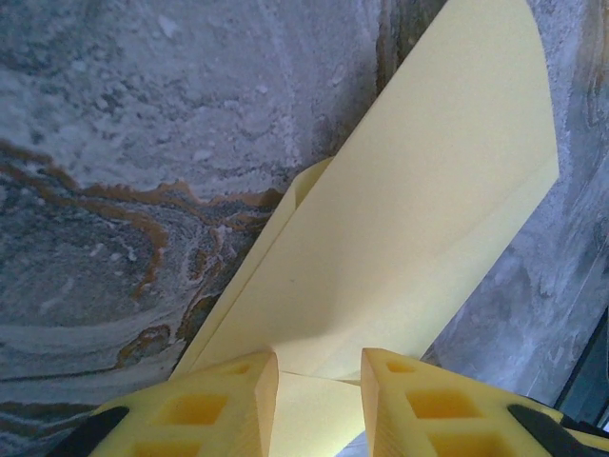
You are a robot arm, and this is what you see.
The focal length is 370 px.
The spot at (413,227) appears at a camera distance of 4.2 inches.
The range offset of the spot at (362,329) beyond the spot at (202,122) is 2.0 inches.
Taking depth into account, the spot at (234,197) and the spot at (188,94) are 0.8 inches apart.
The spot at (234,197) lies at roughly 2.7 inches from the camera.
